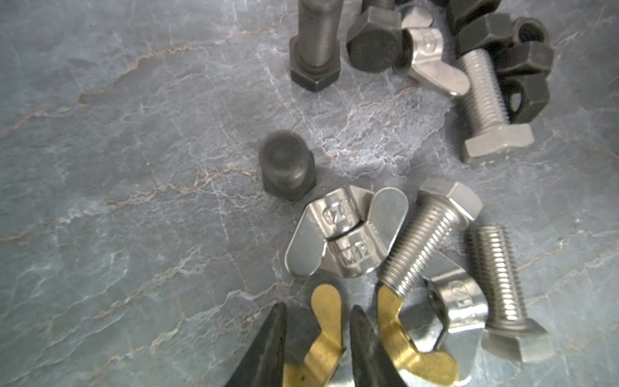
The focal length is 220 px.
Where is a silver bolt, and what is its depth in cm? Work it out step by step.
Location: (452, 206)
Edges: (382, 282), (463, 184)
Span in pixels = √((463 − 382)² + (282 − 184)²) = 127 px
Real span ≈ 5.0 cm
Distance from the camera = focal length × real span ÷ span in pixels = 220 × 5.0 ÷ 127 = 8.7 cm
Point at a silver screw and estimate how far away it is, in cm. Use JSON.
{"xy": [497, 139], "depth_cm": 9.3}
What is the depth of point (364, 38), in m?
0.094
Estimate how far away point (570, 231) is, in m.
0.115
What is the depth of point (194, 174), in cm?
10.2
